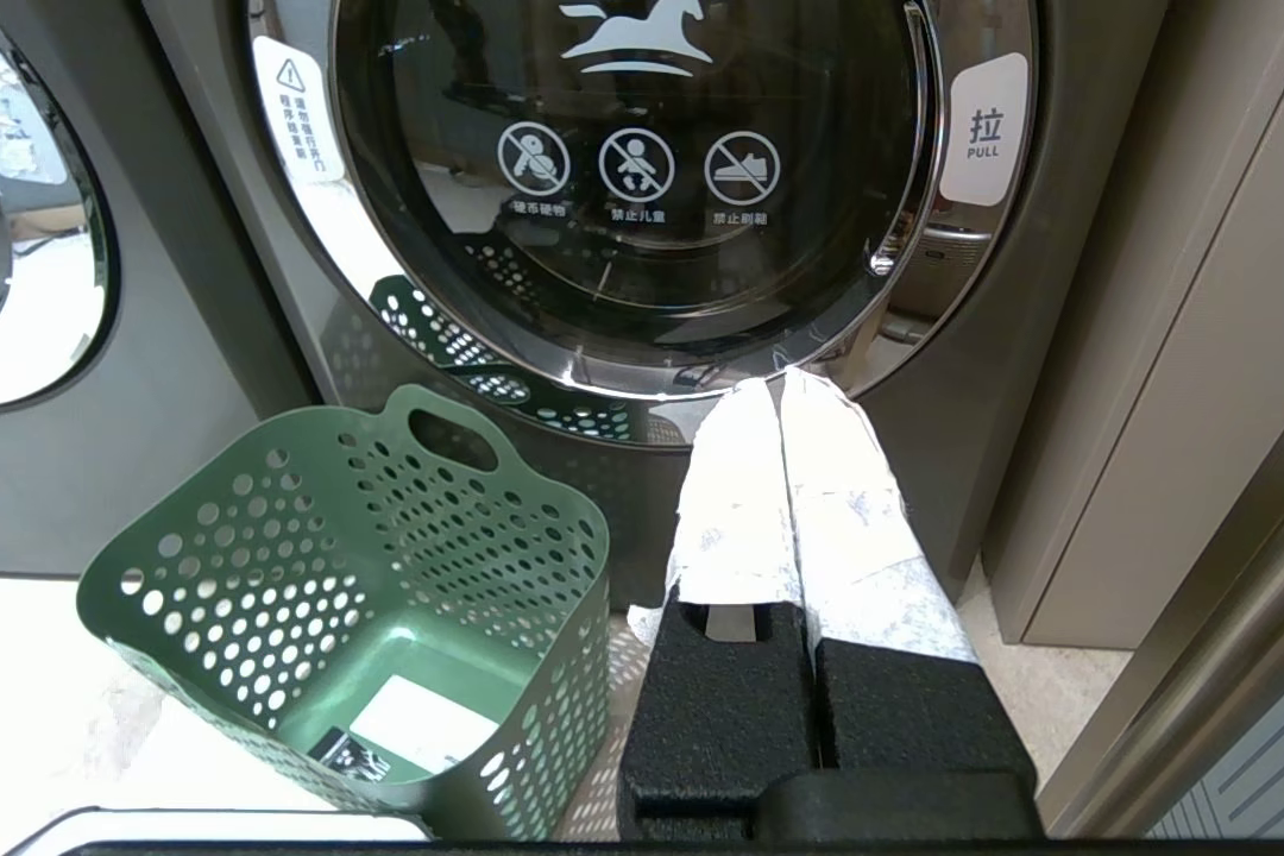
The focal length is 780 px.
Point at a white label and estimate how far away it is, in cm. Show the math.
Location: (988, 96)
Edge pixels: (977, 205), (993, 60)
Span in the image = sqrt((993 - 977)^2 + (205 - 60)^2) = 146 px
True span ≈ 9.4 cm
Depth = focal length * true span / span in the image = 780 * 9.4 / 146 = 50.2 cm
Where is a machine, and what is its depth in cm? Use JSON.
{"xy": [608, 203], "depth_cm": 56.9}
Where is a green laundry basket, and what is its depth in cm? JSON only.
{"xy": [348, 592], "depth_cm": 86.1}
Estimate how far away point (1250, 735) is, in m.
0.295
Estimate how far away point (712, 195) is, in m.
0.561
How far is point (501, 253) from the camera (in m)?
0.605
